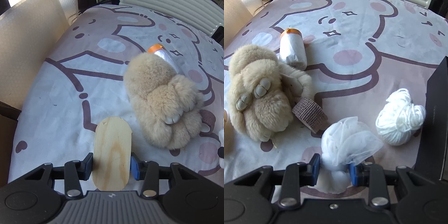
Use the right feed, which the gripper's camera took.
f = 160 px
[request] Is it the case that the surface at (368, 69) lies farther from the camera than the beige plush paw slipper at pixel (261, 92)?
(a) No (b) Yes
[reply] (b)
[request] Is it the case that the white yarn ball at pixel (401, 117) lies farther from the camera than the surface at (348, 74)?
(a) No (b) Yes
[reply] (a)
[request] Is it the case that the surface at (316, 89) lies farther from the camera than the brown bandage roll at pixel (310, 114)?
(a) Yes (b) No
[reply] (a)
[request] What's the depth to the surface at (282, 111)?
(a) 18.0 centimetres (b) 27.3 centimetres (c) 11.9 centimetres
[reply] (a)
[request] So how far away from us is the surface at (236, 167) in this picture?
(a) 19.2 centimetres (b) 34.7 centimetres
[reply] (a)
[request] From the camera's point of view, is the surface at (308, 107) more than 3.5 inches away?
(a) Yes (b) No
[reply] (a)
